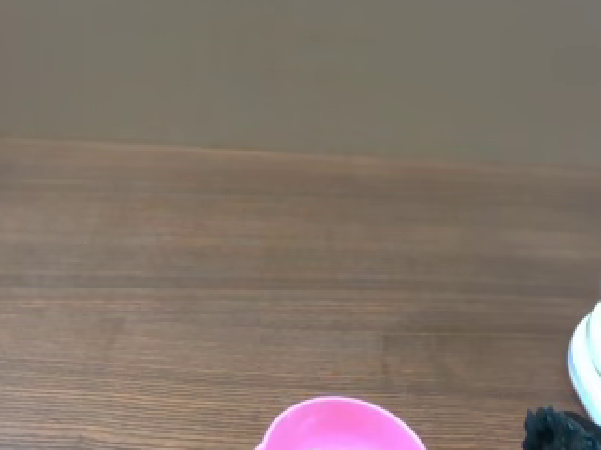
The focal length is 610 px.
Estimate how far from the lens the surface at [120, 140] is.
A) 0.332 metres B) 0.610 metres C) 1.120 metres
B
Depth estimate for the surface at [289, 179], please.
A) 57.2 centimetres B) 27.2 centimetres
A
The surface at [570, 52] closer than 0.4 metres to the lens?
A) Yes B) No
B
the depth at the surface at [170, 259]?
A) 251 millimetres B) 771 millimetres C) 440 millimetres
C
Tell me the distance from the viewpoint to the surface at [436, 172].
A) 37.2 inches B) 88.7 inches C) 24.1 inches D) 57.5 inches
C
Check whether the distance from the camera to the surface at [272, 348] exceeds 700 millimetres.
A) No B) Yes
A
